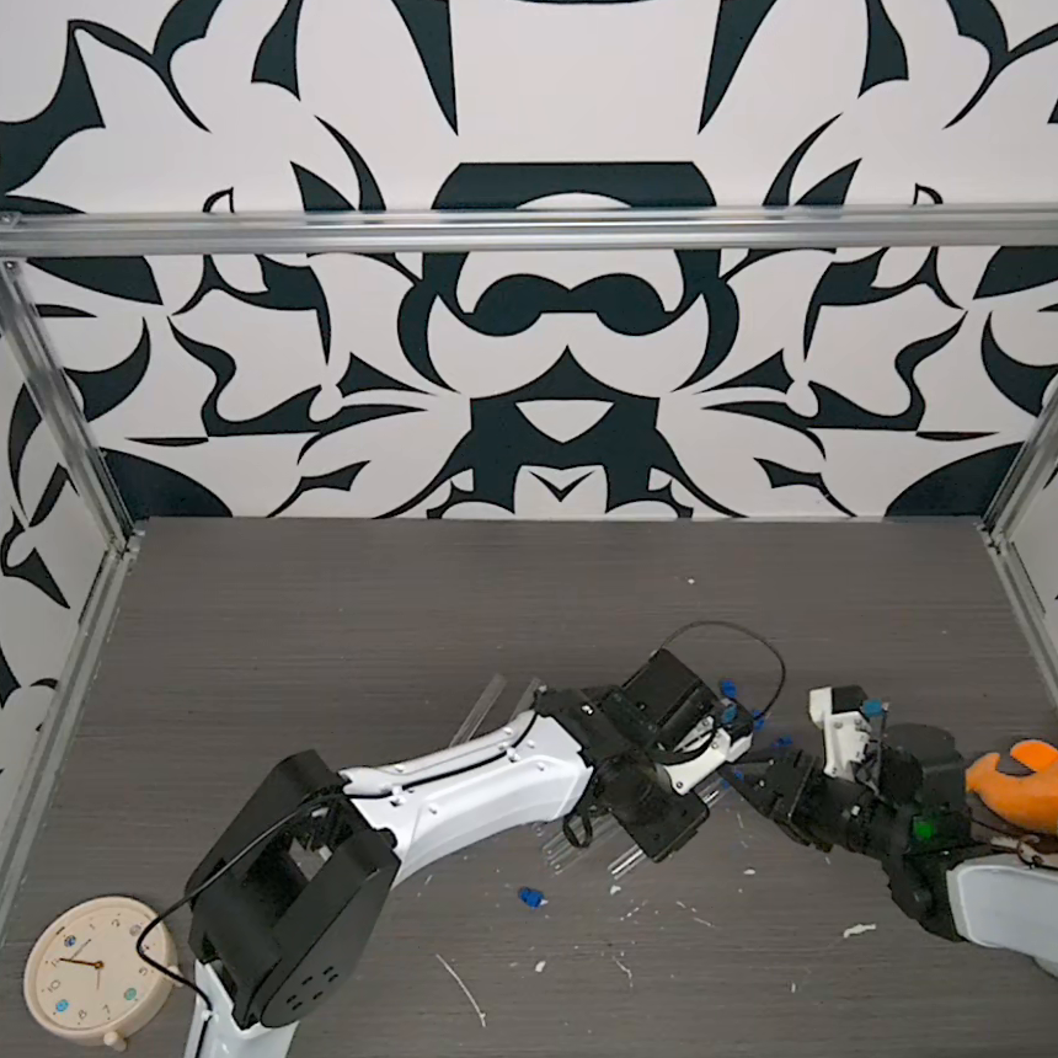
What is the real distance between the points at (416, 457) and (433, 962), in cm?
63.0
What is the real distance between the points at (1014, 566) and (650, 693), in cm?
81.4
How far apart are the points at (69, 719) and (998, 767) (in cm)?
103.6
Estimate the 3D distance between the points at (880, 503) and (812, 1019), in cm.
72.2
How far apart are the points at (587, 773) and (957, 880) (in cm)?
28.0
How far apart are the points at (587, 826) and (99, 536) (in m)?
0.86
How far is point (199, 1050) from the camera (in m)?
0.58
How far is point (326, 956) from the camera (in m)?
0.49
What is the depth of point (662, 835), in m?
0.79
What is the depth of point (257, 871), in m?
0.52
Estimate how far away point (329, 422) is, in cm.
116.6
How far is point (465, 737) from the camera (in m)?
1.02
